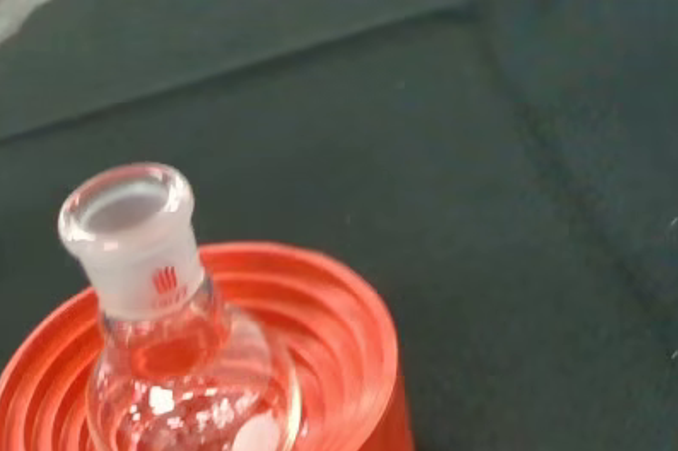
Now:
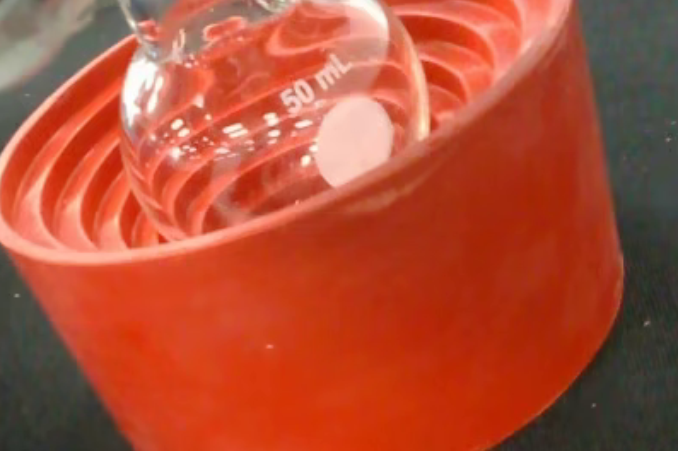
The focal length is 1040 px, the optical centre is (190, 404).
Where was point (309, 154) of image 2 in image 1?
[227, 445]
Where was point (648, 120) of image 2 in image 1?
[434, 358]
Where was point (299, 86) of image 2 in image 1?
[222, 402]
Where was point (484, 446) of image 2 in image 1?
out of view
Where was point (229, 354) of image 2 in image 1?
out of view
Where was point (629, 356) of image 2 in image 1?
out of view
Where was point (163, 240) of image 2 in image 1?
out of view
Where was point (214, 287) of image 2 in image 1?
out of view
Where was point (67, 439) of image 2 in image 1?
out of view
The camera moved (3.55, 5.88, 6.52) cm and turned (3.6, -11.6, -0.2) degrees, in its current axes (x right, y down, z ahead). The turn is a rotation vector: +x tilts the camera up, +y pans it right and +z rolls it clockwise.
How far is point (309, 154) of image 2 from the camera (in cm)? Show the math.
In image 1: (227, 445)
Lens distortion: small
Corrected for the turn = (227, 445) rotated by (-3.6, 11.6, 0.2) degrees = (443, 514)
Disparity in y = 514 - 154 = 360 px
Pixels from centre = 514 - 404 = 110 px
Depth = (focal length * move down - pixels from centre * move ahead) / disparity = (1040 * 5.88 - 110 * 6.52) / 360 = (6115.2 - 717.2) / 360 = 5398 / 360 = 15.0 cm
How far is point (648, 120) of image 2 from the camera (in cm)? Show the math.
In image 1: (434, 358)
Lens distortion: small
Corrected for the turn = (434, 358) rotated by (-3.6, 11.6, 0.2) degrees = (670, 424)
Disparity in y = 424 - 120 = 304 px
Pixels from centre = 424 - 404 = 20 px
Depth = (focal length * move down - pixels from centre * move ahead) / disparity = (1040 * 5.88 - 20 * 6.52) / 304 = (6115.2 - 130.4) / 304 = 5984.8 / 304 = 19.7 cm
